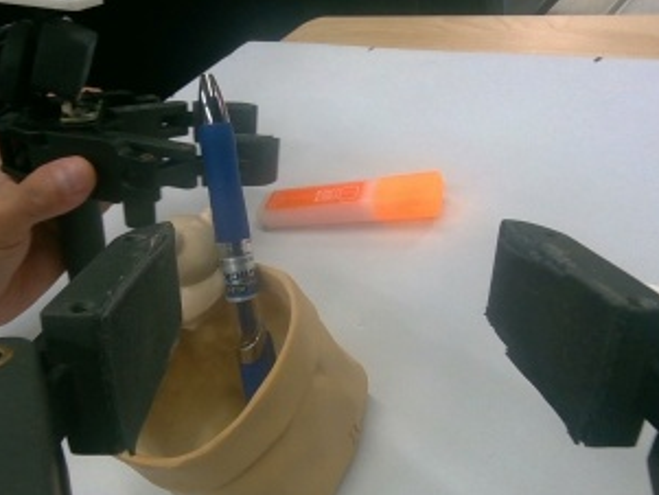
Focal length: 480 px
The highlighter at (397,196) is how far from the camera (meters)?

I'd say 0.261 meters.

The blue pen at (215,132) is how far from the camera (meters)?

I'd say 0.150 meters.

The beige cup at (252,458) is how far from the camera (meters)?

I'd say 0.135 meters.

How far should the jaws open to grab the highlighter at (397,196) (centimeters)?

About 2.4 centimeters.

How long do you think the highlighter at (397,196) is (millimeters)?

I'd put the highlighter at (397,196) at 112 millimeters.

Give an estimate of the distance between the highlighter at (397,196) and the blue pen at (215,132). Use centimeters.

I get 13.6 centimeters.

